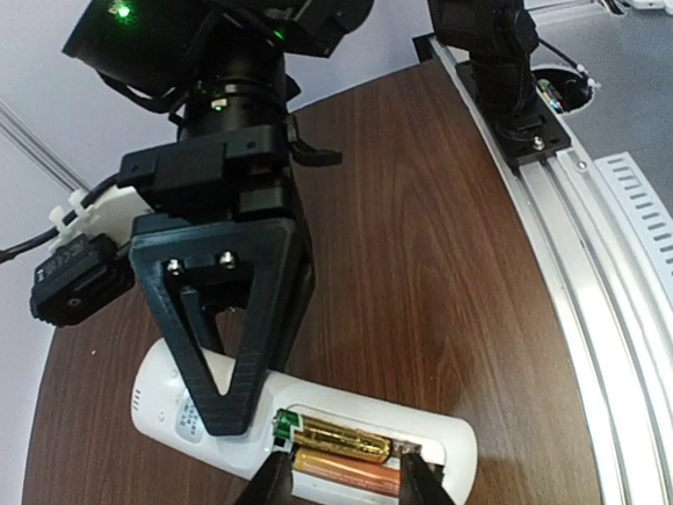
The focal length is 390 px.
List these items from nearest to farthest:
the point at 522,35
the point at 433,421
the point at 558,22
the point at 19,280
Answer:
the point at 433,421
the point at 522,35
the point at 558,22
the point at 19,280

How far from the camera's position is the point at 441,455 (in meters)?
0.118

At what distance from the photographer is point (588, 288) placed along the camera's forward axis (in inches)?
9.76

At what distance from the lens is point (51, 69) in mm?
502

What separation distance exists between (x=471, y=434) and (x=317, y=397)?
2.29 inches

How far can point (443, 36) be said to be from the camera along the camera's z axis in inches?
12.47

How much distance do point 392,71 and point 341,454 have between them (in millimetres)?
572

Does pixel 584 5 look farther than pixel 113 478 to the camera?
Yes

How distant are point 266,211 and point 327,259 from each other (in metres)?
0.235

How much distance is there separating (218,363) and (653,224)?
0.326 m

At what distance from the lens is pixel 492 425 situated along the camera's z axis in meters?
0.229

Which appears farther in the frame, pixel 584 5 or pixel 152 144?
pixel 152 144

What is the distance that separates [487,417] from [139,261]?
0.229 m

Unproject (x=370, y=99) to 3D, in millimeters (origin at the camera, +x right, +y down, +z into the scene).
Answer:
(45, -203, 491)

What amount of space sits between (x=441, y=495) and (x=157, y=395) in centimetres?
11.6

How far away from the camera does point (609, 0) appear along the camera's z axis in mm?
403

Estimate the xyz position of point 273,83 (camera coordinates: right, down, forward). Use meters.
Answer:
(-0.031, -0.084, 0.180)

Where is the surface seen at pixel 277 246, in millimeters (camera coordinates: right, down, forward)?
(-20, -2, 132)

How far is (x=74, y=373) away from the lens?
1.483ft

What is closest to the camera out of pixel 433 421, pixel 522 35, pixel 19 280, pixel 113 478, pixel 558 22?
pixel 433 421

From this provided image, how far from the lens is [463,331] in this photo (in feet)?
0.902

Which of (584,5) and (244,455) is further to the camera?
(584,5)

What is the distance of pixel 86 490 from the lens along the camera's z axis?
332 millimetres
